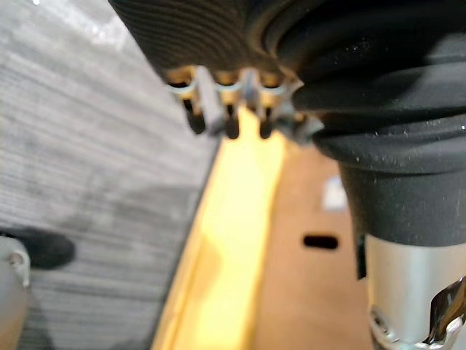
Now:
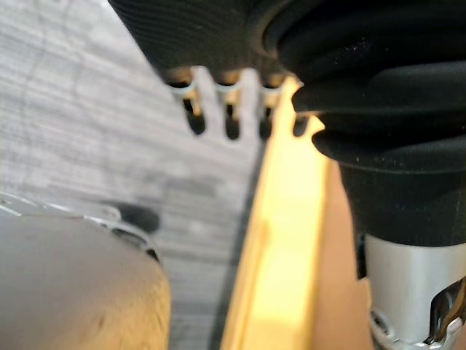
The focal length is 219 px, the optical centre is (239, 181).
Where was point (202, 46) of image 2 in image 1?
on the gripper
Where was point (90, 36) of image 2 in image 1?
[16, 34]
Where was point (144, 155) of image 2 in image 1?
[64, 171]
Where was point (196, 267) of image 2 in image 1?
[118, 306]
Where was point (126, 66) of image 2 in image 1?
[55, 70]
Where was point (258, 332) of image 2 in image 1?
out of view
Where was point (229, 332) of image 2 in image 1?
out of view
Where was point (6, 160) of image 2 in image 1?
out of view
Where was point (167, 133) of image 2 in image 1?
[98, 147]
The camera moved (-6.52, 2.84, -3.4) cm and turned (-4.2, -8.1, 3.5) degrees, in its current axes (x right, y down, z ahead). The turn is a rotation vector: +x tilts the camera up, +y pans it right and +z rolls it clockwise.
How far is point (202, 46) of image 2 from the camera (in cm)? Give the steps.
Same point in image 1: it moves with the camera, so can't triangulate
Depth ≈ 8.0 cm
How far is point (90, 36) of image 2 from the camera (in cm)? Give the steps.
Same point in image 1: (16, 34)
Lens distortion: too large to triangulate
Depth ≈ 51.7 cm
